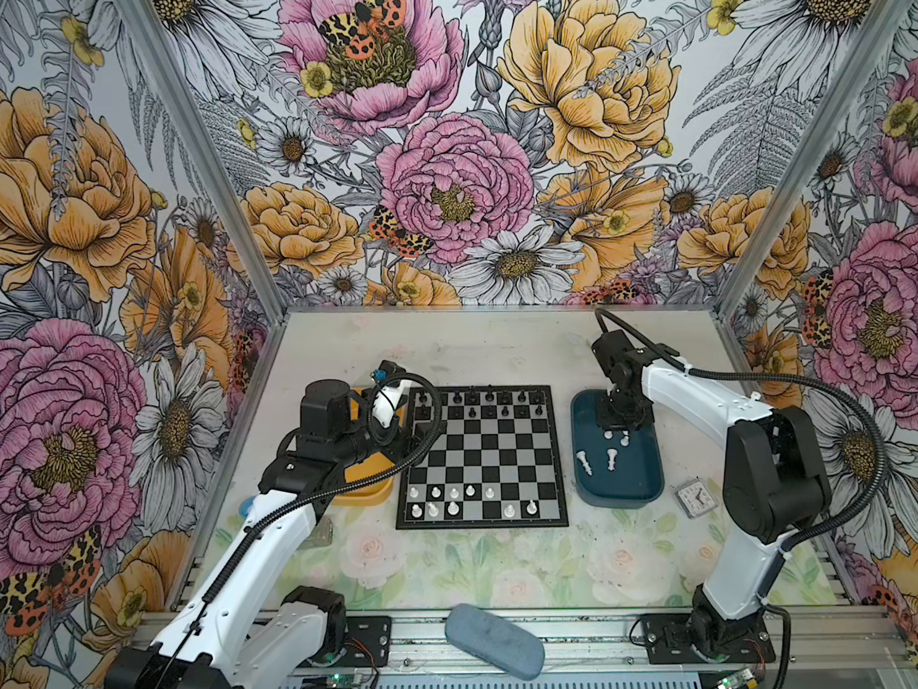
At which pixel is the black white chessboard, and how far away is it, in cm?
(494, 464), 93.6 cm
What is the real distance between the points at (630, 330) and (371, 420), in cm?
40.3
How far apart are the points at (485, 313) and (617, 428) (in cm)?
52.6
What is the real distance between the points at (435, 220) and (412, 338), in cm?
29.4
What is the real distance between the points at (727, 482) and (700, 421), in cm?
8.2
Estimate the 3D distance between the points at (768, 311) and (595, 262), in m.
0.418
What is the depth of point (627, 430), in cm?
85.6
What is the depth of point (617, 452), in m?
0.954
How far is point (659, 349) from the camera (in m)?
0.708
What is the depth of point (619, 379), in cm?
72.2
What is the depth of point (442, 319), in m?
1.227
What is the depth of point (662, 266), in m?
1.185
